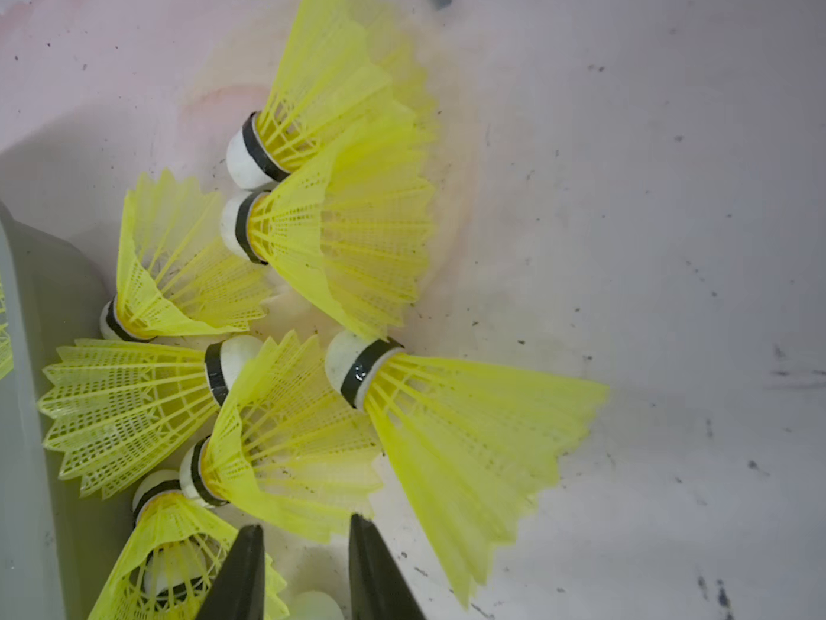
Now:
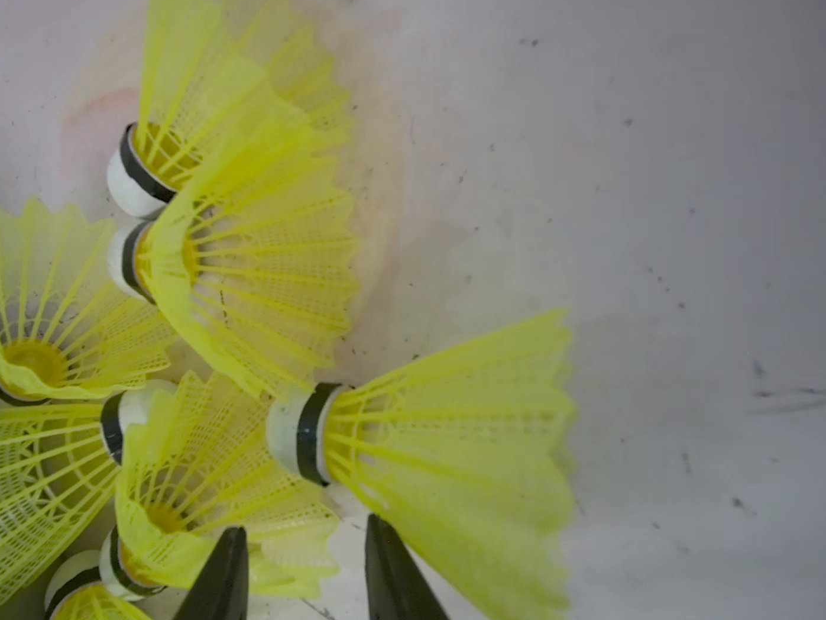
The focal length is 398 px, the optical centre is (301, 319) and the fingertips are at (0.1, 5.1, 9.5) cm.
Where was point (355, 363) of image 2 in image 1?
[420, 325]
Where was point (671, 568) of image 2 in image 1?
[688, 518]
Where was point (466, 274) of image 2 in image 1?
[525, 257]
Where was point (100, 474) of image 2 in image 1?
[199, 404]
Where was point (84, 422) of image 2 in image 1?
[190, 360]
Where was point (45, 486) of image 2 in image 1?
[159, 406]
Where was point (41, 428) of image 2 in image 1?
[156, 359]
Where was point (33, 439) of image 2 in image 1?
[151, 367]
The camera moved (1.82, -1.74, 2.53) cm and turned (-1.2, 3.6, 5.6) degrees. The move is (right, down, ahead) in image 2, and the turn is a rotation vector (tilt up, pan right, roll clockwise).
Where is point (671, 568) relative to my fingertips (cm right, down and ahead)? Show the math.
In image 1: (688, 518)
Lens distortion: small
With the camera's turn undone = (688, 518) rotated by (1.2, -3.6, -5.6) degrees = (655, 462)
Shift in y = 462 − 568 = -106 px
Pixels from centre = 462 − 319 = 143 px
Depth = (focal length × move down − pixels from centre × move ahead) / shift = (398 × (-1.74) − 143 × 2.53) / (-106) = (-692.52 − 361.79) / (-106) = -1054.31 / (-106) = 9.9 cm
Right of the camera ≈ 9.2 cm
Down from the camera ≈ 5.8 cm
Offset = (right, down, depth) − fingertips = (9.2, 5.8, 9.9) − (0.1, 5.1, 9.5) = (9.1, 0.7, 0.4) cm
Would closing now pinch that exact spot? no
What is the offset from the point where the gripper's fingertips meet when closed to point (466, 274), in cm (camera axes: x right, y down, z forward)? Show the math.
In image 1: (525, 257)
Lens distortion: small
With the camera's turn undone = (525, 257) rotated by (1.2, -3.6, -5.6) degrees = (487, 231)
Shift in y = 231 − 274 = -43 px
Pixels from centre = 231 − 319 = -88 px
Depth = (focal length × move down − pixels from centre × move ahead) / shift = (398 × (-1.74) − (-88) × 2.53) / (-43) = (-692.52 − (-222.64)) / (-43) = -469.88 / (-43) = 10.9 cm
Right of the camera = (x − centre x) × depth / focal length = (466 − 301) × 10.9 / 398 = 4.5 cm
Down from the camera = (y − centre y) × depth / focal length = (274 − 319) × 10.9 / 398 = -1.2 cm
Offset = (right, down, depth) − fingertips = (4.5, -1.2, 10.9) − (0.1, 5.1, 9.5) = (4.4, -6.3, 1.4) cm
Would closing now pinch that exact spot? no
